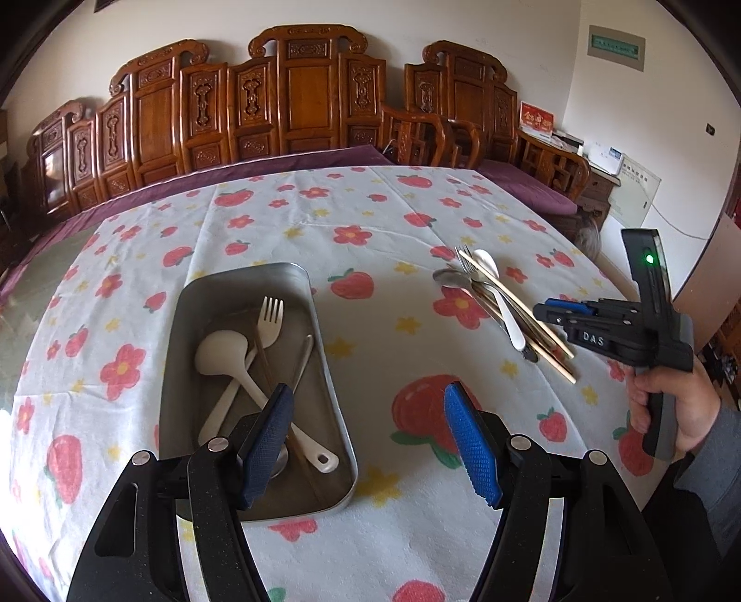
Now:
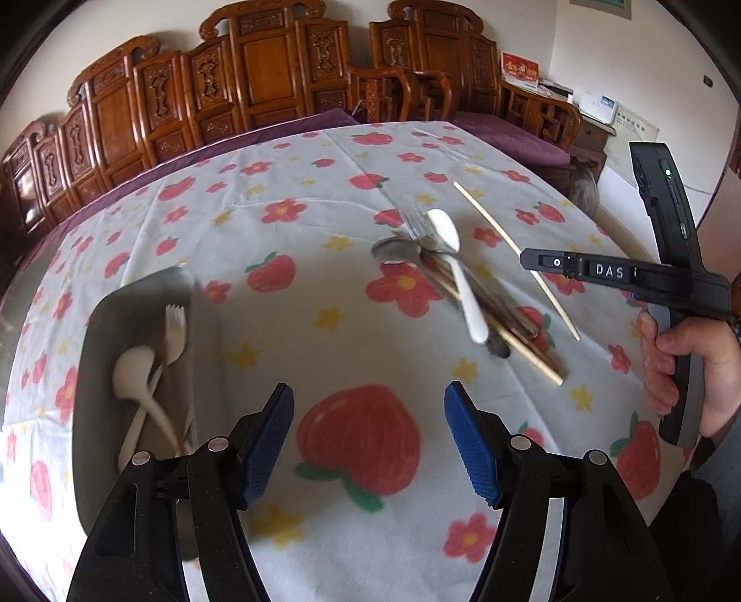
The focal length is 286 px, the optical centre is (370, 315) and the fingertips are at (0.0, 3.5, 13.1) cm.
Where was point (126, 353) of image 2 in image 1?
[212, 335]
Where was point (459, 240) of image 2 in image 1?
[498, 274]
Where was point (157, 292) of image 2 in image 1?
[256, 283]
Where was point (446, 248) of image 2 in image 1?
[489, 281]
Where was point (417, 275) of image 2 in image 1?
[469, 299]
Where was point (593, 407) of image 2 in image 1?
[598, 403]
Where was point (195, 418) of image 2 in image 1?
[332, 387]
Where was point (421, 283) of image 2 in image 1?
[473, 304]
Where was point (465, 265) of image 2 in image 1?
[504, 294]
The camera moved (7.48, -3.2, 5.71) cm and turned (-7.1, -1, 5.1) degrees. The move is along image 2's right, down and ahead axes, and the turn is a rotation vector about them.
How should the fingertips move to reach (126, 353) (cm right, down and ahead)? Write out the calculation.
In image 1: (212, 335)
Lens distortion: too large to triangulate
Depth ≈ 17.7 cm
Right of the camera ≈ -20.9 cm
Down from the camera ≈ 3.3 cm
Offset = (right, down, depth) - fingertips = (-20.9, 3.3, 17.7) - (0.0, 3.5, 13.1) = (-20.9, -0.2, 4.6) cm
Would closing now pinch that exact spot? no
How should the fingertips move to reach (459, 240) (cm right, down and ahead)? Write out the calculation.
In image 1: (498, 274)
Lens distortion: too large to triangulate
Depth ≈ 26.2 cm
Right of the camera ≈ 8.7 cm
Down from the camera ≈ -7.3 cm
Offset = (right, down, depth) - fingertips = (8.7, -7.3, 26.2) - (0.0, 3.5, 13.1) = (8.7, -10.8, 13.1) cm
Would closing now pinch that exact spot? no
